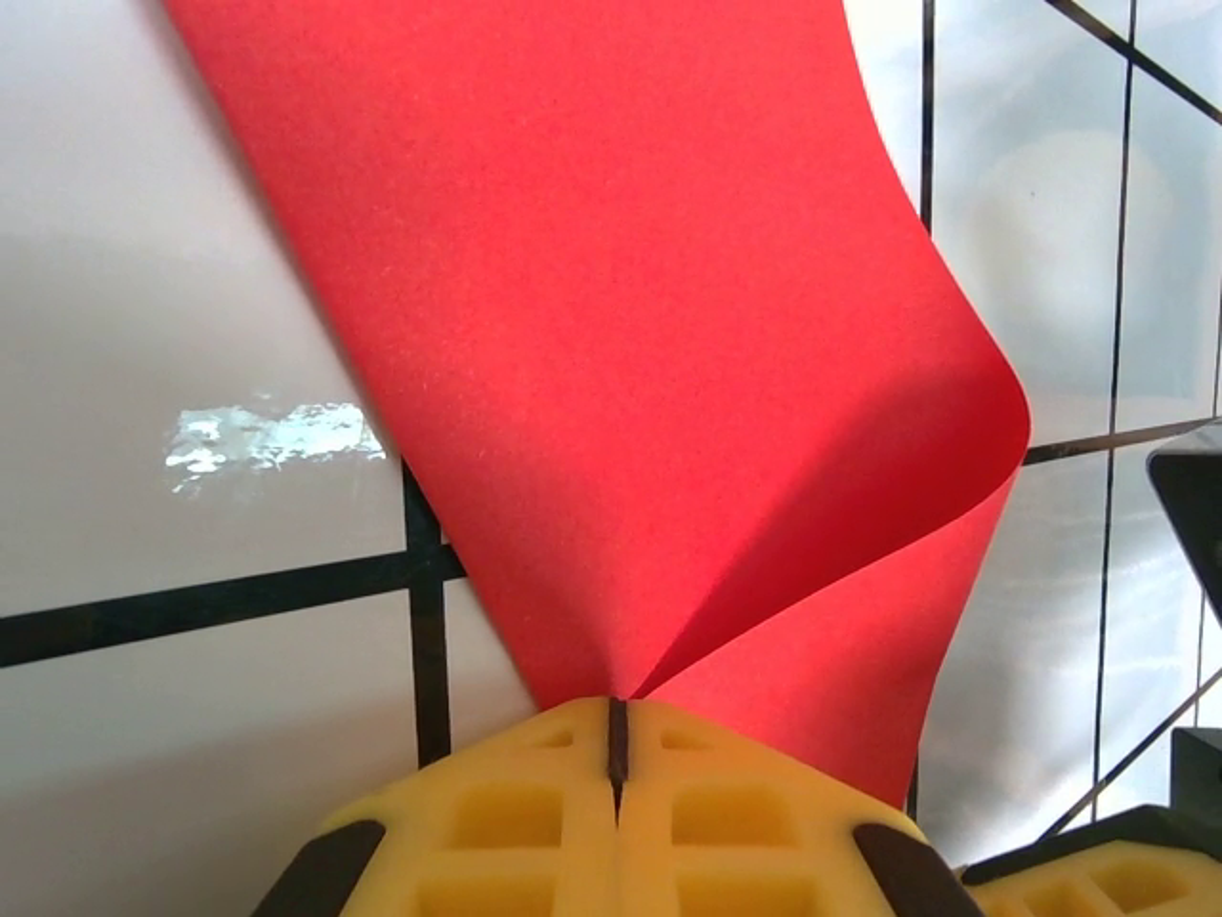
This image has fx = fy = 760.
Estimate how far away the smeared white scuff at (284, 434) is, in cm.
6.5
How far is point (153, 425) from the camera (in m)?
0.063
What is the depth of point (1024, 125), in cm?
15.9
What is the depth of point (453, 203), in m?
0.078
